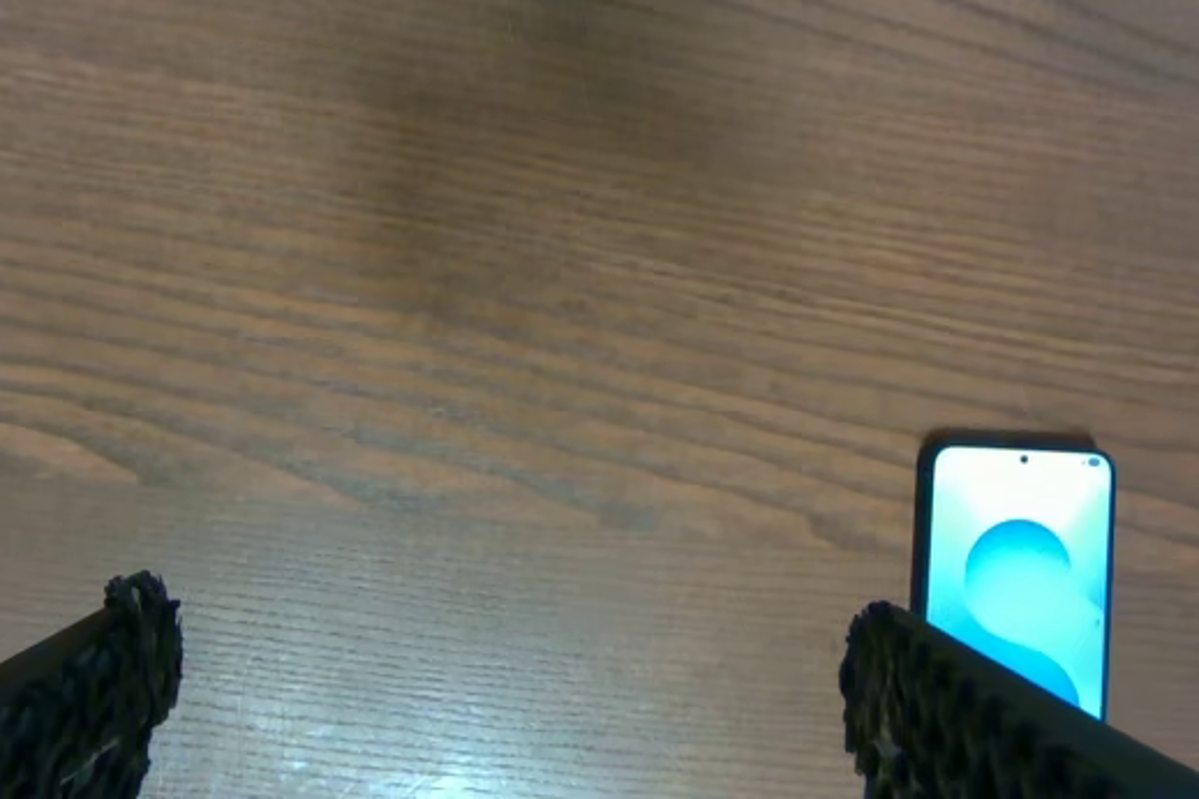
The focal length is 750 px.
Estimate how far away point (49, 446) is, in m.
0.255
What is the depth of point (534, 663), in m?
0.269
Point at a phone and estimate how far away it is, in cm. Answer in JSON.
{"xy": [1017, 488], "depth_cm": 27.8}
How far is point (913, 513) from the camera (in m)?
0.284
